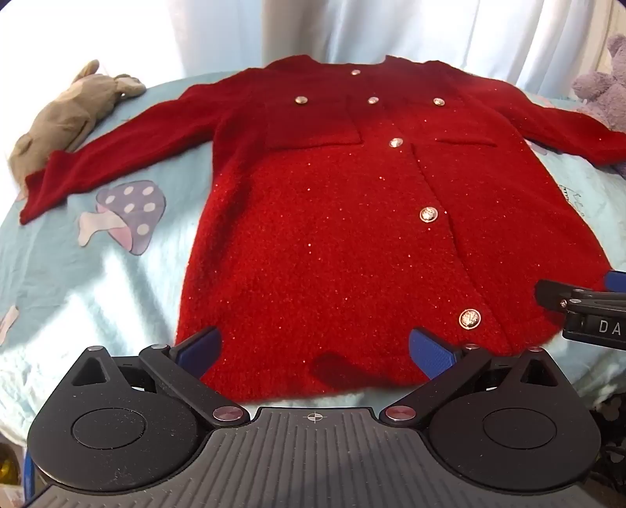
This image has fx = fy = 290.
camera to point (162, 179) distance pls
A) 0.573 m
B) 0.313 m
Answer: B
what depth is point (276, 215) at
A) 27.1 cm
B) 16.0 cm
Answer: A
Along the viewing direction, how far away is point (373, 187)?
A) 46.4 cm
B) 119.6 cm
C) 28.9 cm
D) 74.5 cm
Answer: C
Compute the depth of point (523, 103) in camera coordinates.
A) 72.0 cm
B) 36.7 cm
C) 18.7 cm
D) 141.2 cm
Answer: B
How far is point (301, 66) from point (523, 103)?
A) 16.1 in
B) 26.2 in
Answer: A
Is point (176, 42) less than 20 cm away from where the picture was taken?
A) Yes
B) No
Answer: B
